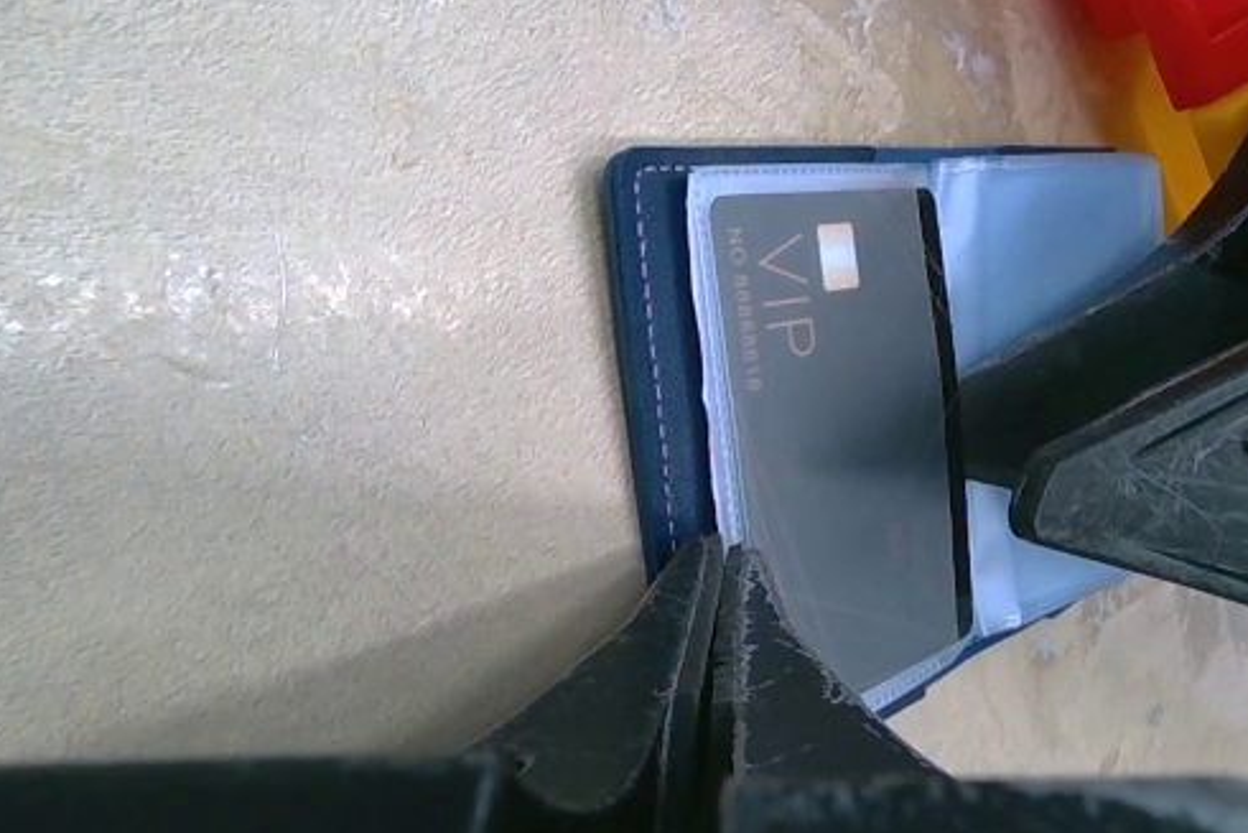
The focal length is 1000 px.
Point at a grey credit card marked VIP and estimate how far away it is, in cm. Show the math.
Pixel: (841, 370)
Edges: (821, 193), (875, 684)
Size in the image = sqrt((875 - 821)**2 + (684 - 193)**2) = 494 px
True size ~ 8.4 cm
Depth = focal length * true size / size in the image = 1000 * 8.4 / 494 = 17.0 cm
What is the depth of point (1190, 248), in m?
0.20
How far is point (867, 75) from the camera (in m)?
0.19
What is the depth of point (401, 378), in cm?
12.1
